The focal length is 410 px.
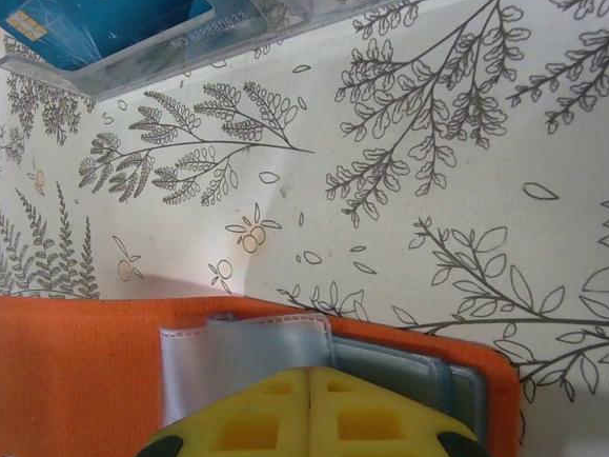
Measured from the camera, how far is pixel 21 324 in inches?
4.39

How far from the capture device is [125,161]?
0.142 meters

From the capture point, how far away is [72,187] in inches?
6.54

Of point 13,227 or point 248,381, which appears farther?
point 13,227

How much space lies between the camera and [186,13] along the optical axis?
100 millimetres

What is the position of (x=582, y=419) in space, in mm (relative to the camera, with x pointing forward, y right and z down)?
(70, 48, 33)

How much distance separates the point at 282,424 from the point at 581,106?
0.071 meters

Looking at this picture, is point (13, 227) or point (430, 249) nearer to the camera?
point (430, 249)

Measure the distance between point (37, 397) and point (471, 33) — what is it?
0.138m

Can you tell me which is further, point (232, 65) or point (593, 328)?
point (232, 65)

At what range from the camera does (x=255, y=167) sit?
0.108 m

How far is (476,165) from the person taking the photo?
7.7 centimetres

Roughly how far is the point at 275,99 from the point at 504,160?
0.183 feet

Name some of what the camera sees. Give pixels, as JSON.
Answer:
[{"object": "clear sleeves", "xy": [243, 348]}]

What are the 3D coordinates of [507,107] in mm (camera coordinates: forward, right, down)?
(73, 36, -21)

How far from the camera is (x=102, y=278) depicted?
0.158 meters

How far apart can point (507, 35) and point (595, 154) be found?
0.026m

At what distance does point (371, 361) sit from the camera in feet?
0.288
